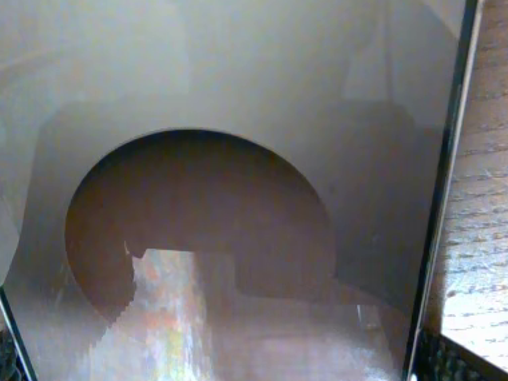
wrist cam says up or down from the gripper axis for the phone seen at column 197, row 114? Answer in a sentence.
It has to go up to point at the phone seen at column 197, row 114.
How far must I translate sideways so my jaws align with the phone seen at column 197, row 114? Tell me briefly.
That's 0.5 centimetres left.
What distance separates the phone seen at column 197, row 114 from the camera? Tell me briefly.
Looks like 7.1 centimetres.
